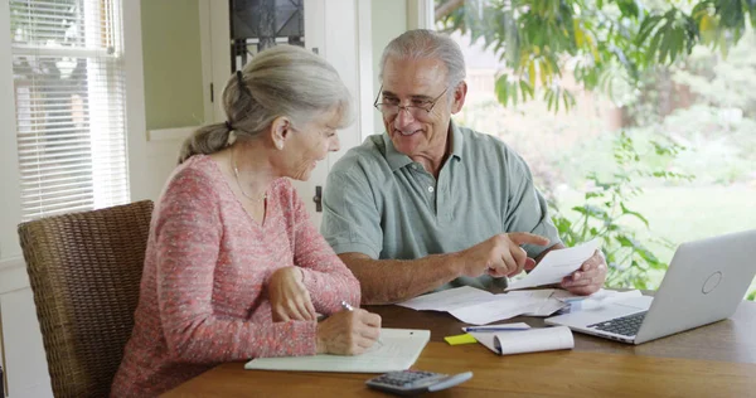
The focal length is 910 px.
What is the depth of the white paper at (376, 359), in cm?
162.6
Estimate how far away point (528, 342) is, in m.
1.73
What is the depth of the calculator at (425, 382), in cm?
147.3
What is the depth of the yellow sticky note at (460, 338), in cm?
179.0
